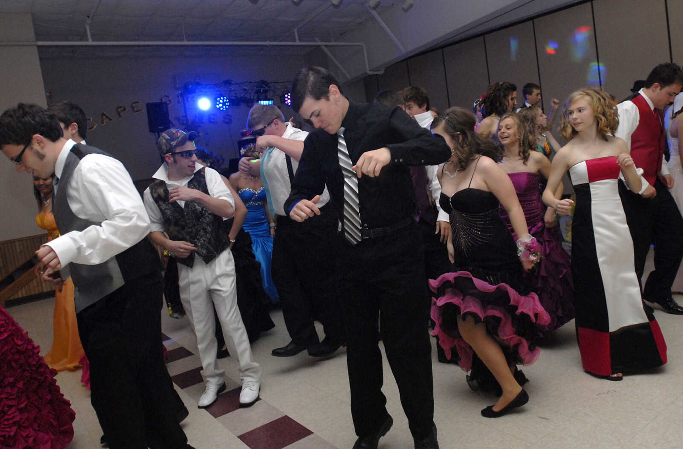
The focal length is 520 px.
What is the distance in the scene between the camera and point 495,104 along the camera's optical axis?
404 cm

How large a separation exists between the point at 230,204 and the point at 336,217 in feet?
2.25

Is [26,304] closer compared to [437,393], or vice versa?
[437,393]

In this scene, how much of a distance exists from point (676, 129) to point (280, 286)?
2867 millimetres

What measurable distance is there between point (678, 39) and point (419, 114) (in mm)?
3923

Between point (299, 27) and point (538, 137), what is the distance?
6450 millimetres

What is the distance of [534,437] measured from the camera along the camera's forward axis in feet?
6.95

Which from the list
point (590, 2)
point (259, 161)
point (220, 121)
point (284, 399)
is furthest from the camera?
point (220, 121)

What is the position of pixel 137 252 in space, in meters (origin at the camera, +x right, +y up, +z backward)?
(-0.73, -0.10, -1.87)

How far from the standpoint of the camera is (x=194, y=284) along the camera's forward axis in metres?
2.89

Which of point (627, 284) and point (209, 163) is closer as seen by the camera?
point (627, 284)

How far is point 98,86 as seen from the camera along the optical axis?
9602 mm

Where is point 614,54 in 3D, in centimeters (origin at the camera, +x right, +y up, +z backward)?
(344, 213, -659)

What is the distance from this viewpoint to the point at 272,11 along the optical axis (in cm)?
809

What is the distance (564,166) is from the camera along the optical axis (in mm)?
2701

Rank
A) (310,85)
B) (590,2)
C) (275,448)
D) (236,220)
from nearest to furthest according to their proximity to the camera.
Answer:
(310,85) < (275,448) < (236,220) < (590,2)

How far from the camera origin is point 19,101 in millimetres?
6875

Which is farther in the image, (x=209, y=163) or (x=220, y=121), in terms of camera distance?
(x=220, y=121)

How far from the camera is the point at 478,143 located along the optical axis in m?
2.54

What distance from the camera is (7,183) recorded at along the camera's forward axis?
705 cm

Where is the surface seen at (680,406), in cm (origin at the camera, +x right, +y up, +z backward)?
(141, -76, -217)

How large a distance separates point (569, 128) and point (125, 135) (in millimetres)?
8926

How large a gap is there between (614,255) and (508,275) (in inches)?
21.6
